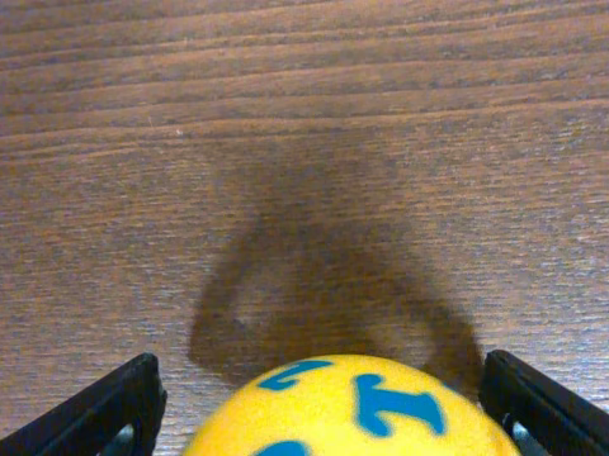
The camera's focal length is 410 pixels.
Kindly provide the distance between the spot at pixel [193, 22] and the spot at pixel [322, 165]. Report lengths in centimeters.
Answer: approx 5.7 cm
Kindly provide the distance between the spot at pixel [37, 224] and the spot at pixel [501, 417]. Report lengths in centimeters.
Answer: approx 13.2 cm
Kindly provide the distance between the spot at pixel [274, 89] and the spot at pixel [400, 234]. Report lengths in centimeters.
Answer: approx 5.3 cm
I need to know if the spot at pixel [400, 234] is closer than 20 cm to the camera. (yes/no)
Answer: Yes.
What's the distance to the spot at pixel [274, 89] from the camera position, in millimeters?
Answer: Around 115 mm.
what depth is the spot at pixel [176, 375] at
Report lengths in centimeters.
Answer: Estimated at 11.3 cm.
